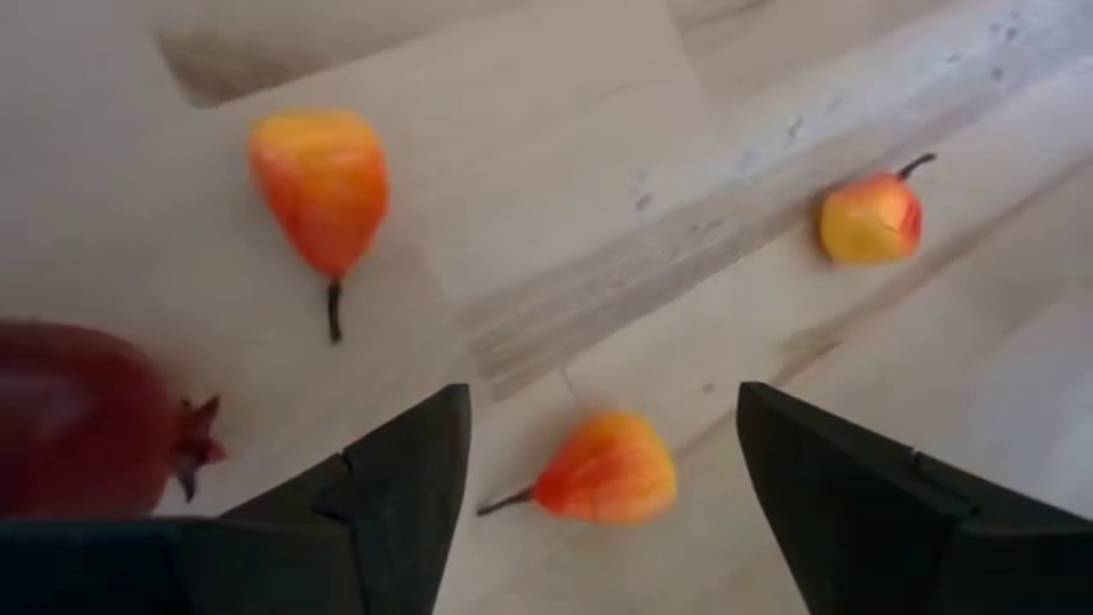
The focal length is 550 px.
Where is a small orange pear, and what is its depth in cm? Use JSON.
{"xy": [602, 470], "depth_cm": 13.7}
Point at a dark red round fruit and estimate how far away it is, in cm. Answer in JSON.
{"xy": [77, 419], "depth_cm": 8.6}
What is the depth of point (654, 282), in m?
0.166
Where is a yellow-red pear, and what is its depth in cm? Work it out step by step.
Position in the image: (871, 217)
Edges: (868, 176), (899, 260)
Apparent span = sqrt((899 - 868)^2 + (260 - 176)^2) = 90 px
Real span: about 2.9 cm
Depth = focal length * real span / apparent span = 550 * 2.9 / 90 = 17.7 cm
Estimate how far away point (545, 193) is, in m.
0.150
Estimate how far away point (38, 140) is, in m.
0.107
